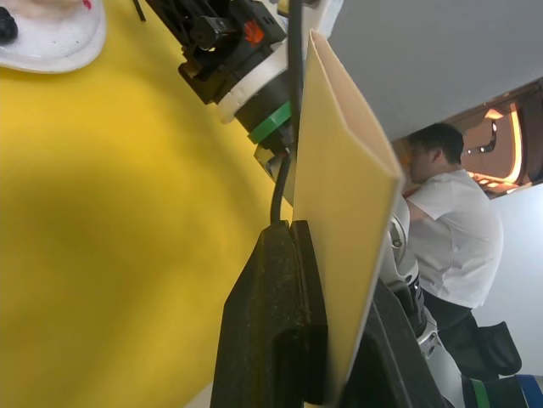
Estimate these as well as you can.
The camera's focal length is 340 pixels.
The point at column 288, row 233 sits 7.9 centimetres from the camera.
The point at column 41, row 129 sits 13.5 centimetres from the camera.
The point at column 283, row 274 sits 6.6 centimetres from the camera.
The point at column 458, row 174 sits 107.6 centimetres from the camera.
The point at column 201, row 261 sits 18.8 centimetres from the camera.
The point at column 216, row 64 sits 18.0 centimetres from the camera.
